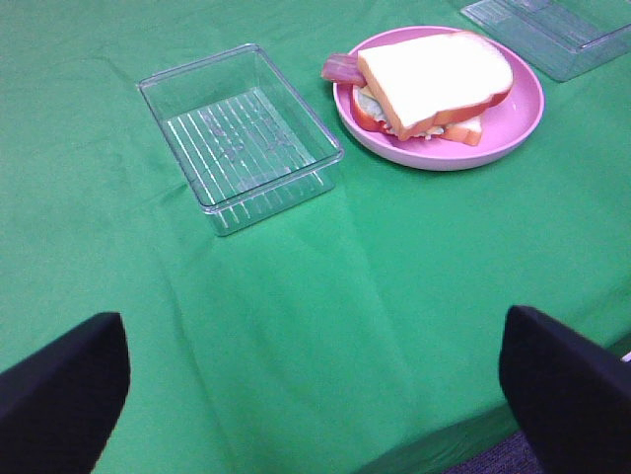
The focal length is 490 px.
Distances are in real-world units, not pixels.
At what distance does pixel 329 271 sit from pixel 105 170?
0.25m

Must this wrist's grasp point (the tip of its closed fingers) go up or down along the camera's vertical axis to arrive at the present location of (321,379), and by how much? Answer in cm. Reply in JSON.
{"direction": "down", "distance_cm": 8.7}

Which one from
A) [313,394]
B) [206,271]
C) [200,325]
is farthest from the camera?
[206,271]

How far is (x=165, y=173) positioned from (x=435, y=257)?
268mm

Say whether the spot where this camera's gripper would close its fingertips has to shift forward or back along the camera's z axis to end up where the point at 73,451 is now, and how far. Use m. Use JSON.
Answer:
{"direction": "back", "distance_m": 0.025}

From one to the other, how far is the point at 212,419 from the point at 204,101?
1.091ft

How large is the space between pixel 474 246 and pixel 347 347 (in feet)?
0.47

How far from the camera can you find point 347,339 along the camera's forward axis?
37.1cm

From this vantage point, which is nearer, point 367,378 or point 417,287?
point 367,378

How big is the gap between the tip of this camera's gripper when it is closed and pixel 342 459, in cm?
23.9

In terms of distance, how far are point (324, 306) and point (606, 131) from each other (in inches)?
13.69

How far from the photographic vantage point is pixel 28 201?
458 mm

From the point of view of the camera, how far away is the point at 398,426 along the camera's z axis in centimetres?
33.4

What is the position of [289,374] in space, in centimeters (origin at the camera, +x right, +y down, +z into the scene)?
(-1.8, 11.6, 35.5)

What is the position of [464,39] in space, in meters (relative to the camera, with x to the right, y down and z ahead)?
(0.158, -0.185, 0.513)

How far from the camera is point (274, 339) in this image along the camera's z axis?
37.1cm

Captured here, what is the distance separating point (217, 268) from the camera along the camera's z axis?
0.41 metres

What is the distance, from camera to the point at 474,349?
36.5 centimetres

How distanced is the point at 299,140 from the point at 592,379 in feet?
1.41

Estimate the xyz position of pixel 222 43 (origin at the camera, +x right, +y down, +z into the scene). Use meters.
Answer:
(-0.113, -0.212, 0.606)

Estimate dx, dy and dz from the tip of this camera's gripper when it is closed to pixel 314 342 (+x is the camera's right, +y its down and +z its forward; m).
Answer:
(0.000, 0.064, 0.249)

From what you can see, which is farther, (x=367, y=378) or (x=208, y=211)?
(x=208, y=211)

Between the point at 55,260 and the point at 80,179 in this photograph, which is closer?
the point at 55,260

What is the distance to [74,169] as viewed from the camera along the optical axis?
48.2 centimetres

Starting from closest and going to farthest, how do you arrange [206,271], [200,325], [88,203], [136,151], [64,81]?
[200,325]
[206,271]
[88,203]
[136,151]
[64,81]

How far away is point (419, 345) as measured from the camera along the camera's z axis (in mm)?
367

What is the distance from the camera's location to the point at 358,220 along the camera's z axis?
0.44 meters
